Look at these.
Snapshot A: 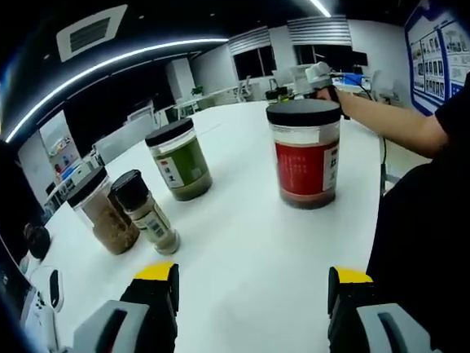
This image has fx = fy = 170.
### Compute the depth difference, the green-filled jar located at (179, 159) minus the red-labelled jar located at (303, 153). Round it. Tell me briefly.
Around 9 cm deeper.

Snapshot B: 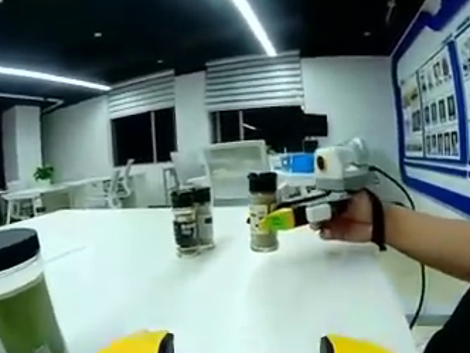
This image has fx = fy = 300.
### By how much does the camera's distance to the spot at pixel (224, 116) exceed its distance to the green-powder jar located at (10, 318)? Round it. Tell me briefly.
Roughly 461 cm.

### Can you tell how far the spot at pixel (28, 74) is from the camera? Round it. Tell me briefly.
345 cm, roughly.

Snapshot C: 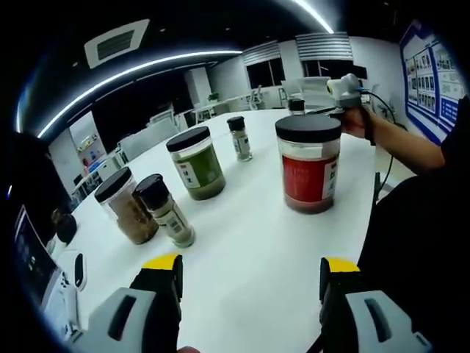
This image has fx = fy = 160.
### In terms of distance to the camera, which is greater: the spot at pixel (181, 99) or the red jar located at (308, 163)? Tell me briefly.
Farther: the spot at pixel (181, 99)

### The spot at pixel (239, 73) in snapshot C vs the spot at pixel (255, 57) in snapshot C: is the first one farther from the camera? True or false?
True.

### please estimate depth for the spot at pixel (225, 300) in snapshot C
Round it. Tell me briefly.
The depth is 14 cm.

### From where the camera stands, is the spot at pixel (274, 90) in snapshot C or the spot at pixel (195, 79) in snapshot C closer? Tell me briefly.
The spot at pixel (274, 90) in snapshot C sits closer.

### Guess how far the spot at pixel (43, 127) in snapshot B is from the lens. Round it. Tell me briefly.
Depth: 577 cm.

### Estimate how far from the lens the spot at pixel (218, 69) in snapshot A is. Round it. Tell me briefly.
502 cm.

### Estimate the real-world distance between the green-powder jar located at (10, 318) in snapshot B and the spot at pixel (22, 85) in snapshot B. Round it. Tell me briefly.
I'd say 557 cm.

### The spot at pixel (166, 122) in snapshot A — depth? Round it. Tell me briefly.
Somewhere near 508 cm.

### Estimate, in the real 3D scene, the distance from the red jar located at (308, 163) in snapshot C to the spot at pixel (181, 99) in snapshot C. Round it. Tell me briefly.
Looks like 598 cm.

